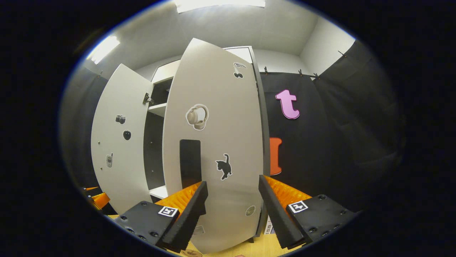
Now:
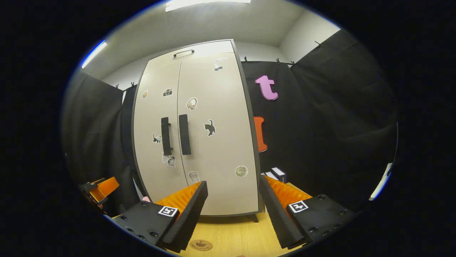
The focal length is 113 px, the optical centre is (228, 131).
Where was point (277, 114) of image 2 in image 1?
[297, 135]
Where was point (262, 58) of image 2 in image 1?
[283, 69]
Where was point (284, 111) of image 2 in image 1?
[305, 132]
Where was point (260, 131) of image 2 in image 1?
[276, 154]
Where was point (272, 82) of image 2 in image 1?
[294, 98]
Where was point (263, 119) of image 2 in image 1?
[281, 140]
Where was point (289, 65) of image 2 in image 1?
[312, 77]
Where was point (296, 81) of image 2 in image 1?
[319, 98]
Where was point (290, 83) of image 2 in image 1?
[312, 99]
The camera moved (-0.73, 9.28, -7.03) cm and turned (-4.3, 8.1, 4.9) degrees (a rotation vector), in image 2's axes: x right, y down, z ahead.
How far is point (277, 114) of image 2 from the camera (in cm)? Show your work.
Same point in image 1: (297, 135)
Lens distortion: too large to triangulate
Depth by eye: about 83.0 cm
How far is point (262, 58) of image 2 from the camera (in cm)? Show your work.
Same point in image 1: (283, 69)
Lens distortion: too large to triangulate
Depth by eye: about 135.0 cm
